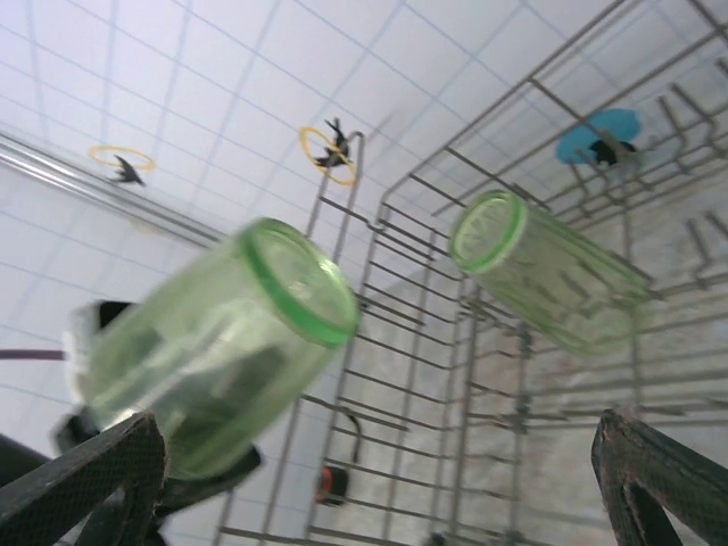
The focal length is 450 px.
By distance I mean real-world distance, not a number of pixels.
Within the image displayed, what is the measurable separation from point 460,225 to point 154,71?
42.5cm

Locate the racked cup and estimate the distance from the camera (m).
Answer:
(552,279), 0.289 m

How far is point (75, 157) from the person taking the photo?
69.6 centimetres

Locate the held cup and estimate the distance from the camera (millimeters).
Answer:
(216,341), 160 millimeters

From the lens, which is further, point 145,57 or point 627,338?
point 145,57

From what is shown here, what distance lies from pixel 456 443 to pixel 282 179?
0.422 meters

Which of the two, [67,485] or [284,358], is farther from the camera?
[284,358]

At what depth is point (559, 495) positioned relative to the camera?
0.371 m

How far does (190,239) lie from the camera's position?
791 millimetres

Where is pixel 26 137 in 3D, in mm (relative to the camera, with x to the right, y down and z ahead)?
(-525, -210, 676)

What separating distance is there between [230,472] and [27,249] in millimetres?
641

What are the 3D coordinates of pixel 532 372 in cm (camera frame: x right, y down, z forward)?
(16.7, 10.0, 44.9)

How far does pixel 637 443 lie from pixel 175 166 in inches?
27.87

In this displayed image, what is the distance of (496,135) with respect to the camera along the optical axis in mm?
498

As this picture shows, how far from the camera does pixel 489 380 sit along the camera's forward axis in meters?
0.498

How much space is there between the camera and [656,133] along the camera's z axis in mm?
444

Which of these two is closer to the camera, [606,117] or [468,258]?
[468,258]

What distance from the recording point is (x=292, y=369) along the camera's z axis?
16.9 centimetres

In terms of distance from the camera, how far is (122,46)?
1.622 feet
